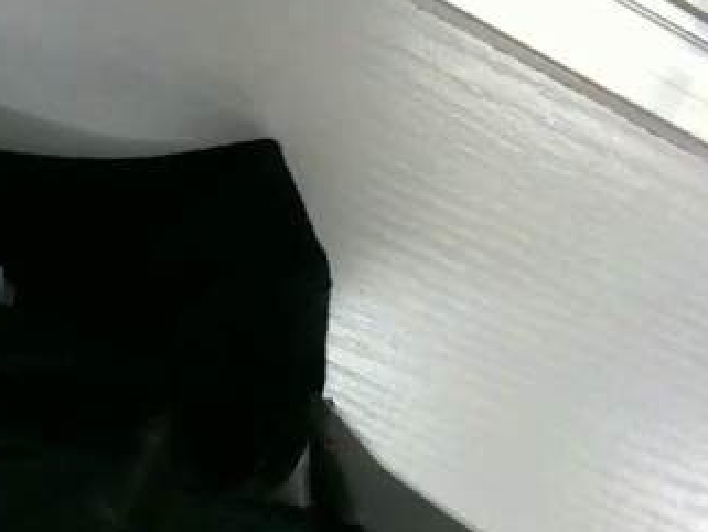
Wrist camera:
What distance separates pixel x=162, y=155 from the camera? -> Looks like 157 mm.
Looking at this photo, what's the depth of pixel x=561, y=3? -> 161 mm, roughly.
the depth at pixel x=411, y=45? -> 153 mm from the camera.
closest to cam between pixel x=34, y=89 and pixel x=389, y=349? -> Should be pixel x=34, y=89.
